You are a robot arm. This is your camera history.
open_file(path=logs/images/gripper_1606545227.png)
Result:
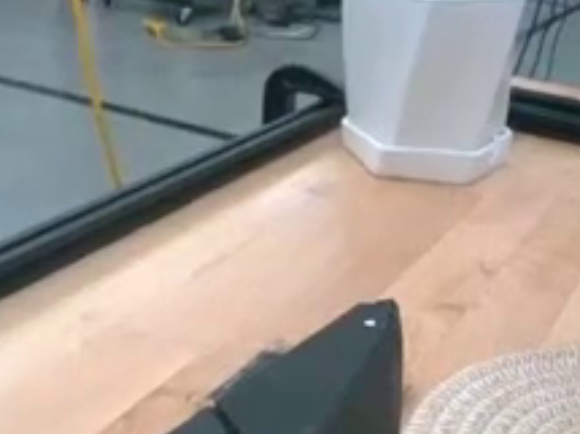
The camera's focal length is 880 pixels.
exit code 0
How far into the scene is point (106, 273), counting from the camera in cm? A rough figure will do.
About 50 centimetres
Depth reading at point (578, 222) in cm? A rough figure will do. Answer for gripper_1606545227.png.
About 57 centimetres
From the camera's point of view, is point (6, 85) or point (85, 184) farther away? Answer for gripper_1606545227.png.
Point (6, 85)
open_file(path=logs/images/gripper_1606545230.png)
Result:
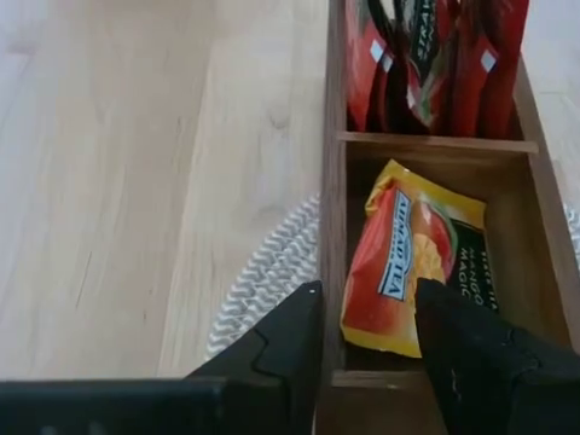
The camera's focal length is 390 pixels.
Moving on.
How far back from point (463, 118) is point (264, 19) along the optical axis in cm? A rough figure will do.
About 10 centimetres
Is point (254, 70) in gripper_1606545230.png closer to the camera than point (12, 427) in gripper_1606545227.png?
Yes
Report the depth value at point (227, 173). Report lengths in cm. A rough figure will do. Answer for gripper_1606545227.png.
About 62 centimetres
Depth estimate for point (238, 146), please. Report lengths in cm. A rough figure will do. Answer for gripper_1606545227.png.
About 64 centimetres
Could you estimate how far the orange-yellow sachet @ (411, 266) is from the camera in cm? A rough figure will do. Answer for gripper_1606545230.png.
About 11 centimetres
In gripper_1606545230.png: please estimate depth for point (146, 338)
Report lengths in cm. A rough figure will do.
About 15 centimetres
